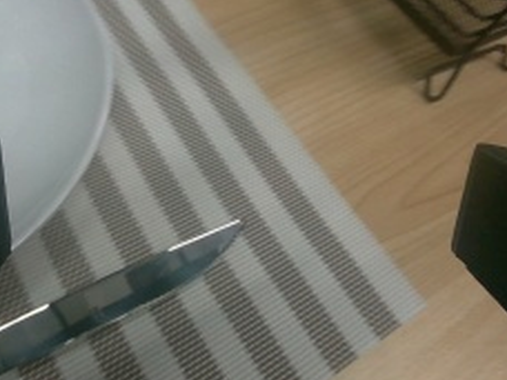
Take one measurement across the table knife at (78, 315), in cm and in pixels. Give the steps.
True span ~ 1.4 cm
Edge pixels: (69, 295), (87, 333)
Span in pixels = sqrt((87 - 69)**2 + (333 - 295)**2) = 42 px
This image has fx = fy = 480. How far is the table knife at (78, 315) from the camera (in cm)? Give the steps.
Depth = focal length * true span / span in pixels = 480 * 1.4 / 42 = 16.0 cm
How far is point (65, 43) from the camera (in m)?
0.210
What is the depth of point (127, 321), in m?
0.163
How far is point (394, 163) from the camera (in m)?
0.218
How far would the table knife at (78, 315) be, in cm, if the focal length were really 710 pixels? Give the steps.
Depth = focal length * true span / span in pixels = 710 * 1.4 / 42 = 23.7 cm
